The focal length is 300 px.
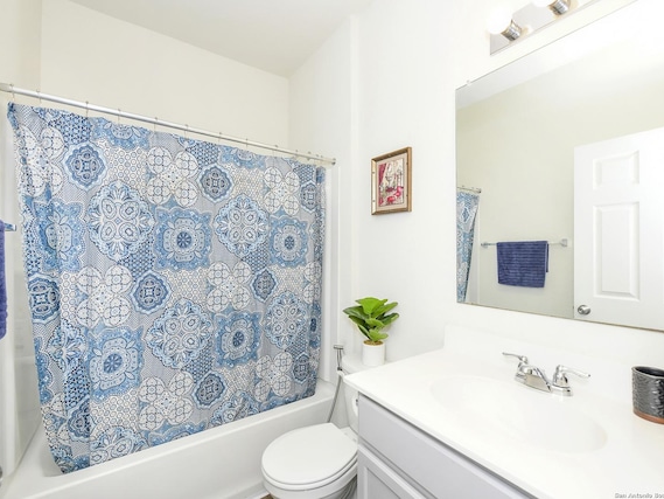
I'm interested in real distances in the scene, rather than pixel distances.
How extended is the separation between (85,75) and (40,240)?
121cm

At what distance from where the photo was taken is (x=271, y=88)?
2484 mm

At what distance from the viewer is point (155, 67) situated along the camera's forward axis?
2.03 metres

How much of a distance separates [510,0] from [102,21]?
87.8 inches

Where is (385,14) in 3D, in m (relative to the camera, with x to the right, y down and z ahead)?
(0.29, -1.24, 1.58)

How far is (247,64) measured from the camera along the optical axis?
236 cm

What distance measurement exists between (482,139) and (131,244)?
1.55 metres

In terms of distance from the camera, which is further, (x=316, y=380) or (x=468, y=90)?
(x=316, y=380)

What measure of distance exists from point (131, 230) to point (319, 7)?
5.21 ft

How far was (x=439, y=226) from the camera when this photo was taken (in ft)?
4.34

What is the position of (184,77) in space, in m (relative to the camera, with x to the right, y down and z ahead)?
(-1.02, -1.20, 2.13)

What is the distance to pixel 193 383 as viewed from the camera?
59.1 inches

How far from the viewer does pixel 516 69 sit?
3.51 feet

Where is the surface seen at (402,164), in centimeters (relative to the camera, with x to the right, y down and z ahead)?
(35, -42, 148)

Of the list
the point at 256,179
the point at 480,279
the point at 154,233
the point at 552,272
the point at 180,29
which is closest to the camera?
the point at 552,272

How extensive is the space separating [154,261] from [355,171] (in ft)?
3.81

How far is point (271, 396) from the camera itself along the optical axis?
5.73ft

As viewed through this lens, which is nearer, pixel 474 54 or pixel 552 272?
pixel 552 272

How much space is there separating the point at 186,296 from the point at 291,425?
2.97 feet

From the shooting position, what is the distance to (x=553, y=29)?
38.5 inches

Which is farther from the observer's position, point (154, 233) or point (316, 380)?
point (316, 380)

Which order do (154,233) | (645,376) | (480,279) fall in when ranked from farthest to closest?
(154,233) > (480,279) > (645,376)

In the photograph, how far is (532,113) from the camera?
1.05m
